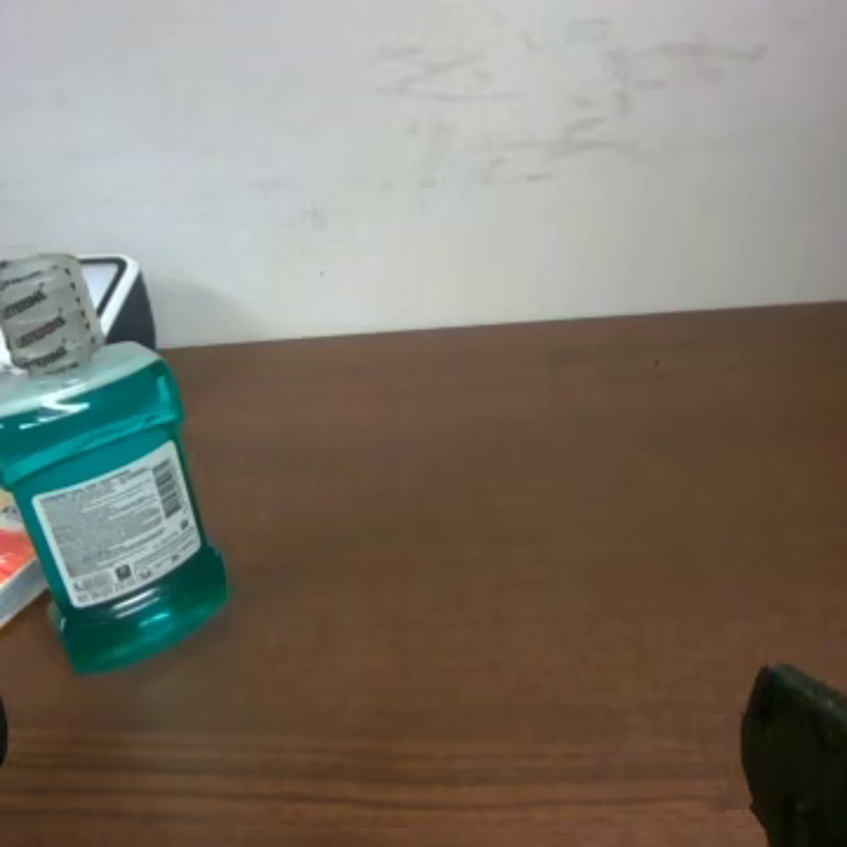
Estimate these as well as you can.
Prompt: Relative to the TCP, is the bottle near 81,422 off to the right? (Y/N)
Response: N

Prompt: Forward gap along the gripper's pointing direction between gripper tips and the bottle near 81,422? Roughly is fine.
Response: 18 cm

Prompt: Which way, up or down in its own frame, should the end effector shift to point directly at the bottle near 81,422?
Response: down

